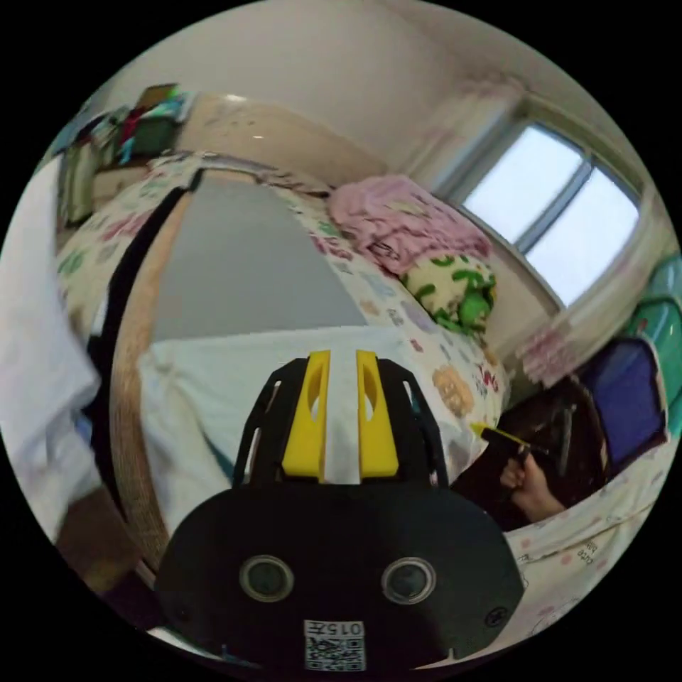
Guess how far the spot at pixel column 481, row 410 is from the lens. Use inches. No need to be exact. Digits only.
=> 27
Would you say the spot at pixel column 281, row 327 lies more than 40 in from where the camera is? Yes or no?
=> no
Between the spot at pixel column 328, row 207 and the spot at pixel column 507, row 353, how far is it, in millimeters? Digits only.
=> 1778
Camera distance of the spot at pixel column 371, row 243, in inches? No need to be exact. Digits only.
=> 40
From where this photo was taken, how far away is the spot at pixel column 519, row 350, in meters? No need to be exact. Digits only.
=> 1.18
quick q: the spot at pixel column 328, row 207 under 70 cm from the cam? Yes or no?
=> no
